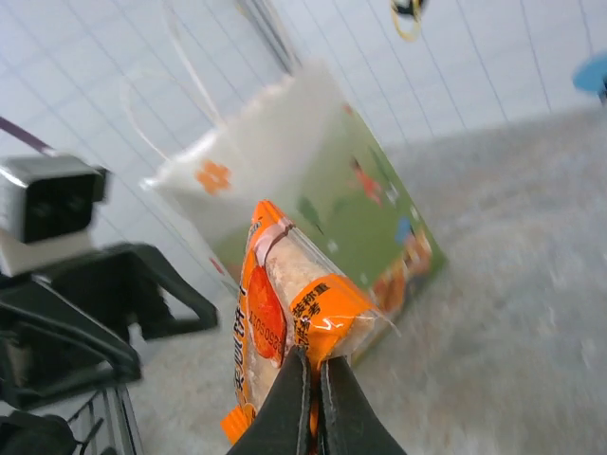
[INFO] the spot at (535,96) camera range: 0.568 m
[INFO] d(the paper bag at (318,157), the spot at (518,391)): 0.239 m
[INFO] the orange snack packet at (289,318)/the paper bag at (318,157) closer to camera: The orange snack packet
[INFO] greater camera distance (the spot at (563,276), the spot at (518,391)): The spot at (563,276)
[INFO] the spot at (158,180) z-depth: 0.290 m
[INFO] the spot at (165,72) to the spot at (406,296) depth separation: 0.352 m
